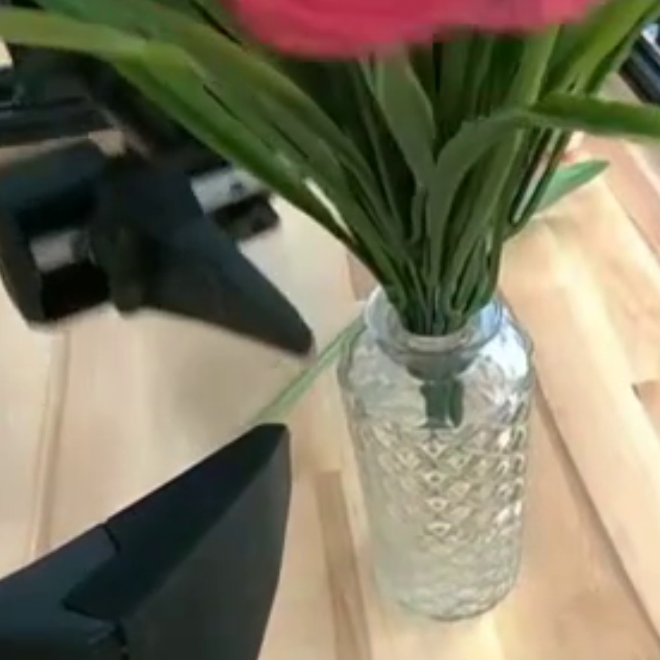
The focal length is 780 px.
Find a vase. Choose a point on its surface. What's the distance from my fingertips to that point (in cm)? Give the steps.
Where the fingertips would meet: at (504, 464), depth ≈ 10.9 cm
Vase: at (438, 472), depth ≈ 21.3 cm
Ahead = object depth − fingertip depth = 21.3 − 10.9 = 10.4 cm
Right of the fingertips ≈ -0.8 cm
Down from the fingertips ≈ 2.0 cm
Distance = √(ahead² + right² + down²) = √(10.4² + (-0.8)² + 2.0²) = 10.6 cm
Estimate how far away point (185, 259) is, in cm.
24.8
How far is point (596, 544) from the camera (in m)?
0.300
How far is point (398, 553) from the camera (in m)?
0.256
